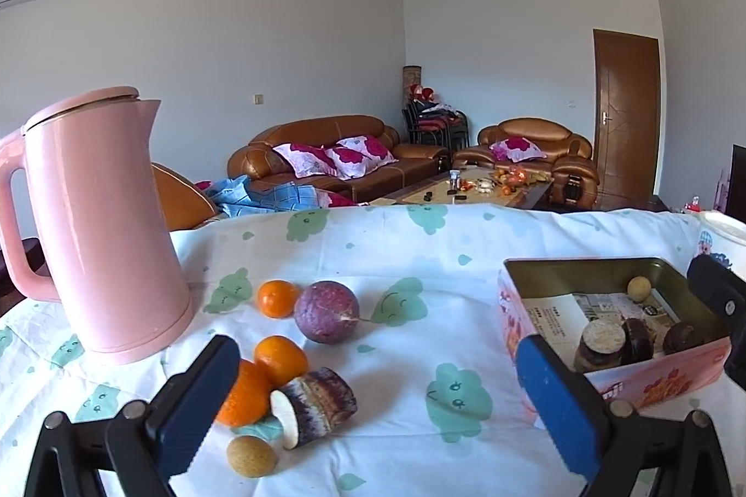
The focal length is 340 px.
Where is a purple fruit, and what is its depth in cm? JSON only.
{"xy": [326, 308], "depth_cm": 24.6}
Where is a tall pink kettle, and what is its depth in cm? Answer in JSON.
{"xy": [120, 286], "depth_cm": 21.9}
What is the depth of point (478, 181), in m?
2.027
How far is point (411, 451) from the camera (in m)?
0.165
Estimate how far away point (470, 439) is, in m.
0.168
